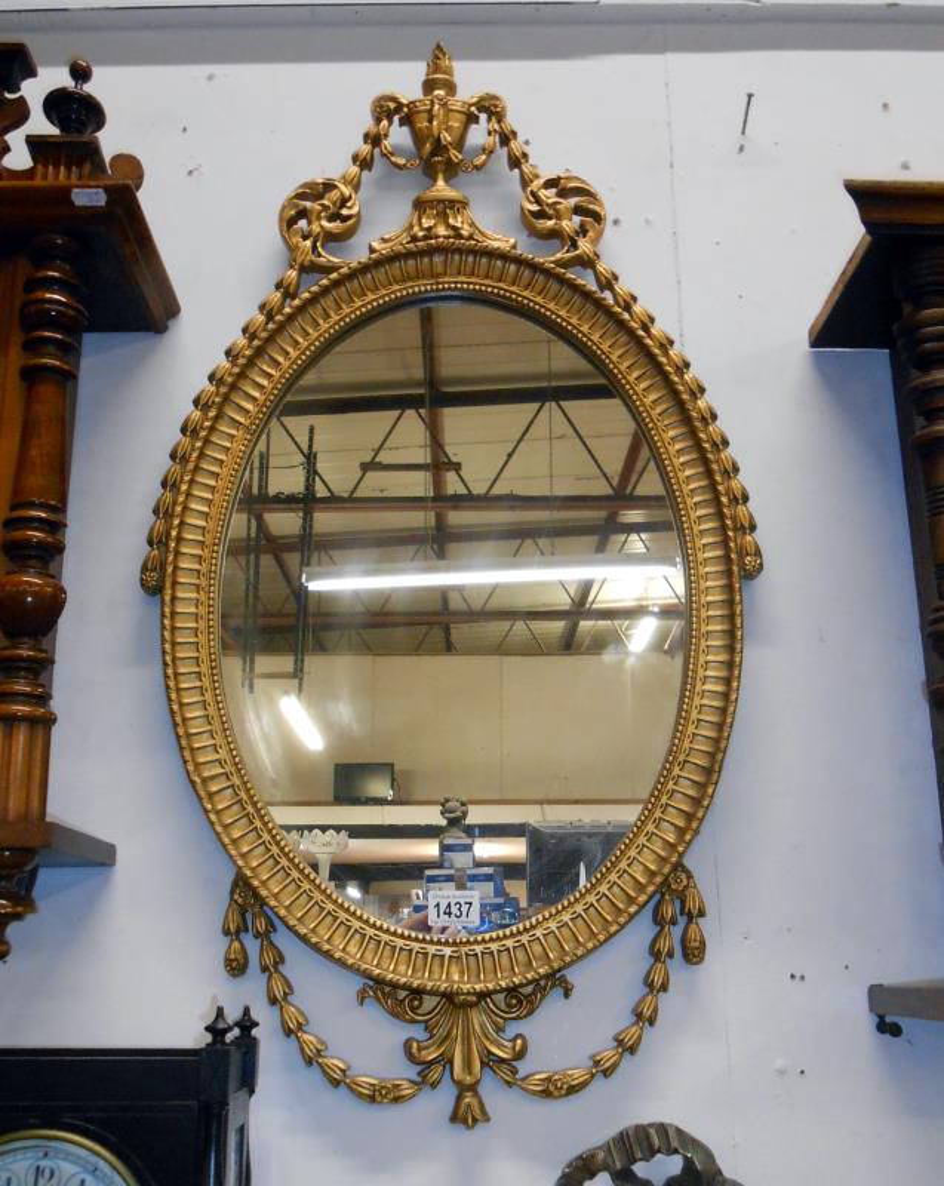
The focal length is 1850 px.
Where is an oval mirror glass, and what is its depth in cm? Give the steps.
Position in the image: (451, 618)
Endpoints: (451, 303), (455, 925)
Span in the image = √((455 − 451)² + (925 − 303)²) = 622 px
Real span ≈ 60.8 cm
Distance = focal length × real span / span in the image = 1850 × 60.8 / 622 = 180.8 cm
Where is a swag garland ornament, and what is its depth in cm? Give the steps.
Position in the image: (467, 1016)
Endpoints: (231, 976), (703, 958)
Span in the image = √((703 − 231)² + (976 − 958)²) = 472 px
Real span ≈ 44.0 cm
Distance = focal length × real span / span in the image = 1850 × 44.0 / 472 = 172.5 cm
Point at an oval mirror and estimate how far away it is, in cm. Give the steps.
Position in the image: (454, 610)
Endpoints: (439, 46), (469, 1121)
Span in the image = √((469 − 439)² + (1121 − 46)²) = 1075 px
Real span ≈ 105.0 cm
Distance = focal length × real span / span in the image = 1850 × 105.0 / 1075 = 180.7 cm
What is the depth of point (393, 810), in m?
1.76
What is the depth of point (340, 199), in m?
1.92
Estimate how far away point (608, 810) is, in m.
1.76
